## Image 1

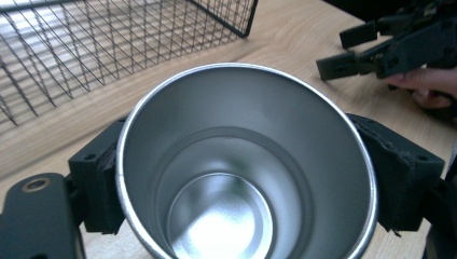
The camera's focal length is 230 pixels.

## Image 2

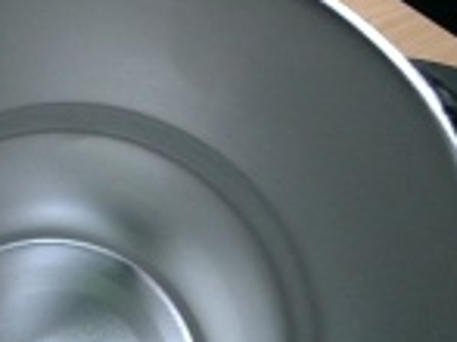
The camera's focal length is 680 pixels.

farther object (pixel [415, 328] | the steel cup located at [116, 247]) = the steel cup located at [116, 247]
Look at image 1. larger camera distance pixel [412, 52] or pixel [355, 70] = pixel [355, 70]
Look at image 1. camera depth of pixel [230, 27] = 0.30 meters
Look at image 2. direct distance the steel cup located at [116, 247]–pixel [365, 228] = 0.04 meters
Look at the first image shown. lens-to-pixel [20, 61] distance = 0.20 meters
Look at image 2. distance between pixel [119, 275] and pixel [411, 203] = 0.05 meters
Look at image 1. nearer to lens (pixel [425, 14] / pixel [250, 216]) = pixel [250, 216]
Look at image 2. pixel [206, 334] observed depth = 0.11 meters
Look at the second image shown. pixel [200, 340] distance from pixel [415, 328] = 0.04 meters
